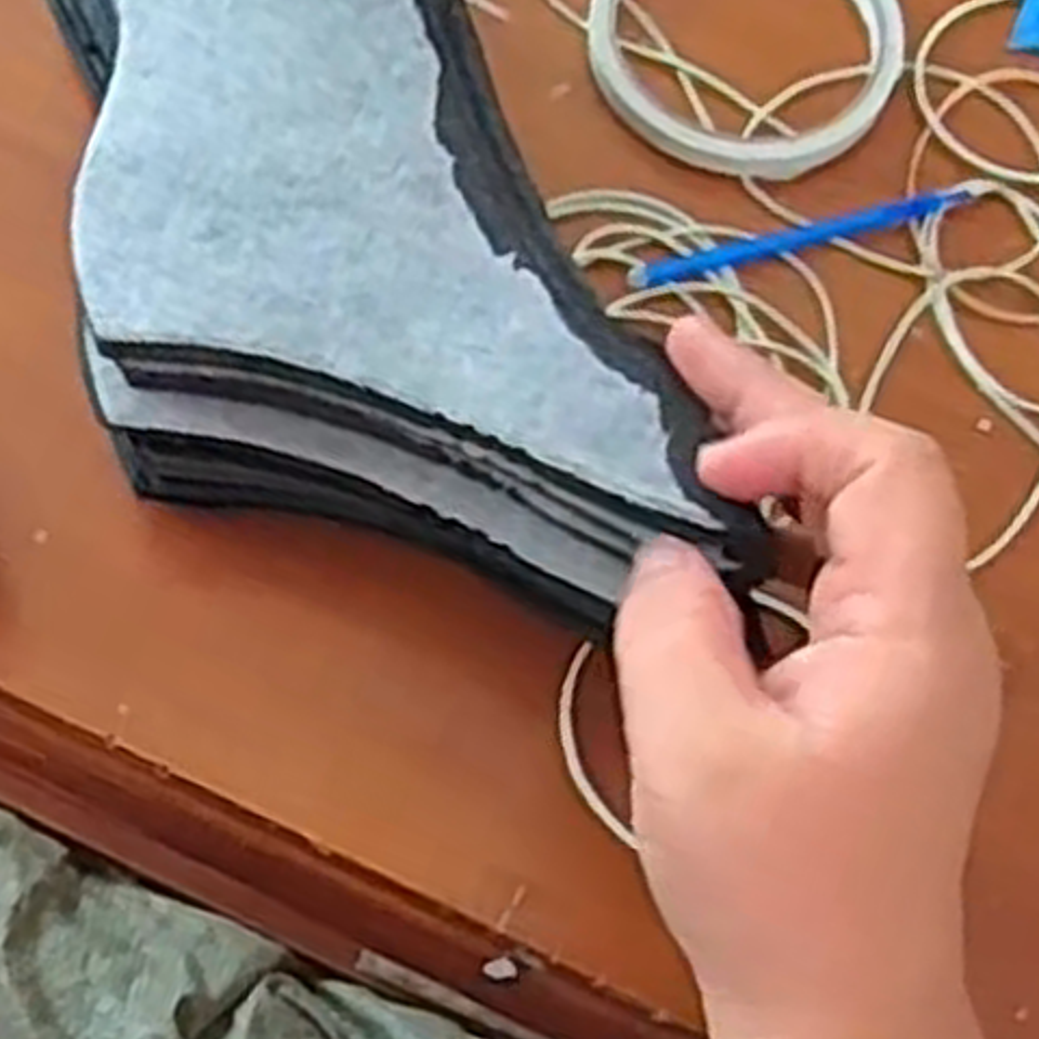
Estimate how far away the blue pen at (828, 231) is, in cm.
44.7
